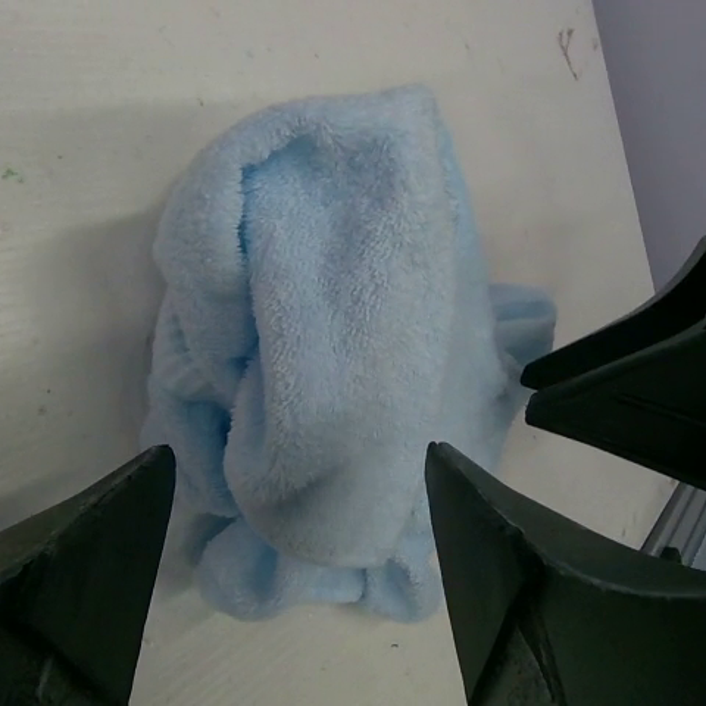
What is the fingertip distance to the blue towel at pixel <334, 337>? 31 millimeters.
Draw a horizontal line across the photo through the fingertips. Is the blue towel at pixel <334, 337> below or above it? Above.
